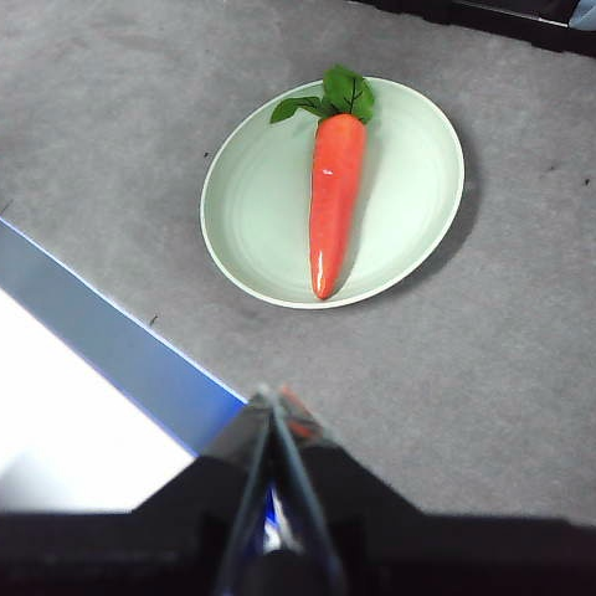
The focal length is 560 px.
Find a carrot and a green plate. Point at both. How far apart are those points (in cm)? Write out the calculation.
Carrot: pixel (344, 111), depth ≈ 43.6 cm
Green plate: pixel (256, 191), depth ≈ 46.5 cm
Offset in the image plane ≈ 9.0 cm
Depth offset = 46.5 − 43.6 = 2.9 cm
Straight-line distance = √(offset in the image plane² + depth offset²) = √(9.0² + 2.9²) = 9.5 cm
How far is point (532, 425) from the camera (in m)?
0.335
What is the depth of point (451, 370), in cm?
36.2
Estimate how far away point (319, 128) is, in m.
0.419
